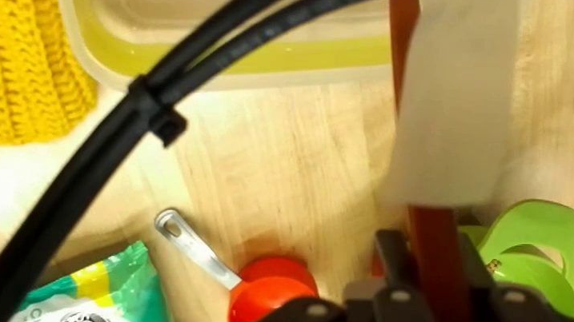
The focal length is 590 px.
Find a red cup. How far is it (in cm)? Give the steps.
Position in the image: (276, 276)
Endpoints: (230, 304), (306, 268)
Size in pixels = sqrt((306 - 230)^2 + (304 - 268)^2) = 84 px
Real size: about 6.4 cm
Distance from the camera = focal length * real size / size in pixels = 590 * 6.4 / 84 = 45.0 cm
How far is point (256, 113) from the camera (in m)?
0.395
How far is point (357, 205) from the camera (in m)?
0.460
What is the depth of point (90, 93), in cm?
34.2
